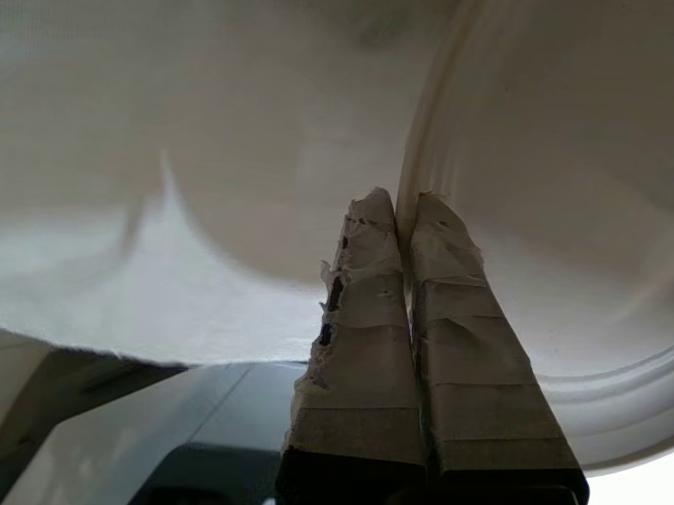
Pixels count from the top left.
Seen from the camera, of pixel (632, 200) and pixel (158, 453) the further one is pixel (158, 453).
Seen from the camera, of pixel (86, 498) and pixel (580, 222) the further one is pixel (86, 498).
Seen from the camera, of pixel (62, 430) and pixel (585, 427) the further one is pixel (62, 430).
